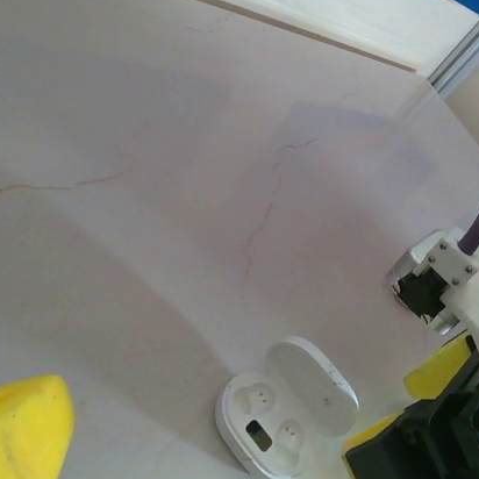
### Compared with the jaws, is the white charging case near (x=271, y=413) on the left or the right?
left

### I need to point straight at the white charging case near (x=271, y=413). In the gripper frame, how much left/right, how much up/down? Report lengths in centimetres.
left 1.3 and down 12.0

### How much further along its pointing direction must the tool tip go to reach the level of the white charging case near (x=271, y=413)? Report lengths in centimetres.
10.5

